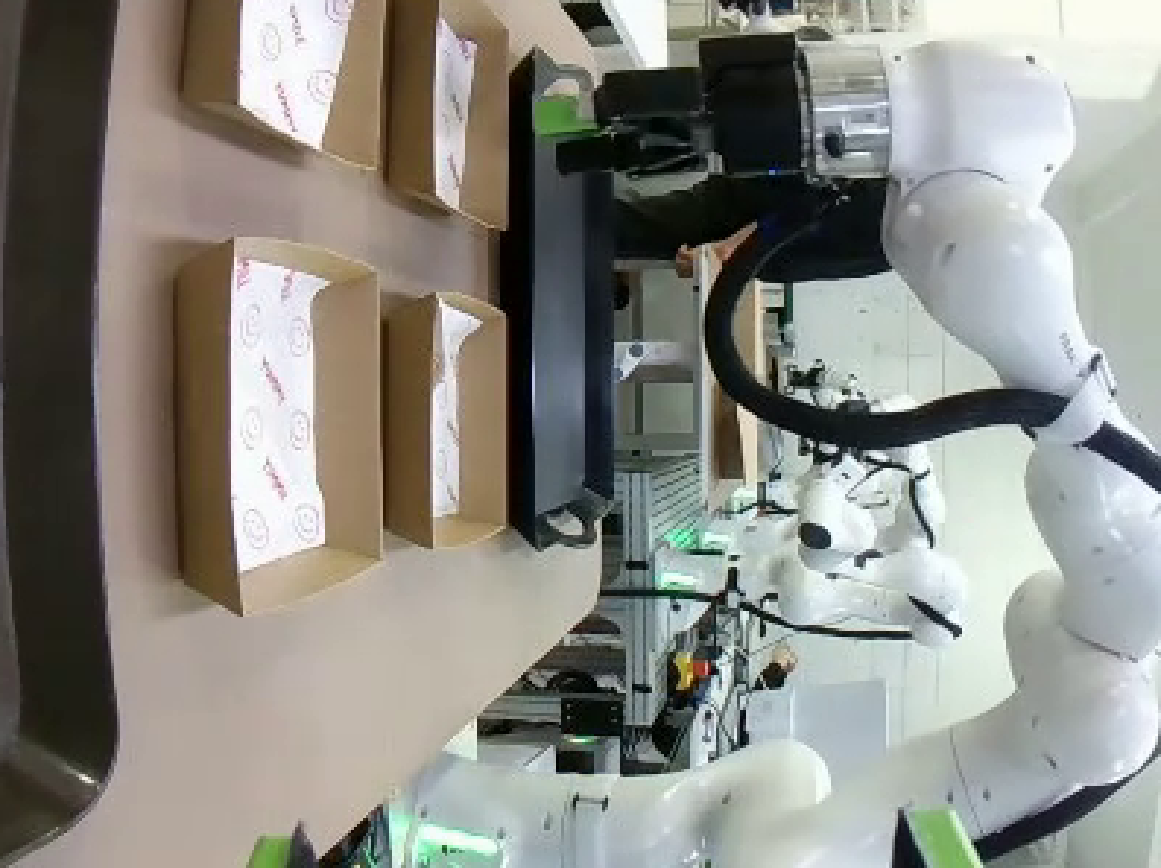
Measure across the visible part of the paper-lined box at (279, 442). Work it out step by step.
Real size ≈ 15.9 cm
Endpoints: (279, 241), (279, 606)
Size in pixels = 606 - 241 = 365 px
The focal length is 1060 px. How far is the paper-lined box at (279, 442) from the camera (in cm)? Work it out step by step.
Distance from the camera = focal length * real size / size in pixels = 1060 * 15.9 / 365 = 46.2 cm
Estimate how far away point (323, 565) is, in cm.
48.9
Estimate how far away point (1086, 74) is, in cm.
401.4
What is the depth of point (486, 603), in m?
0.796
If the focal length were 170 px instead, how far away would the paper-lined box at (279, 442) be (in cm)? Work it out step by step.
Distance from the camera = focal length * real size / size in pixels = 170 * 15.9 / 365 = 7.4 cm
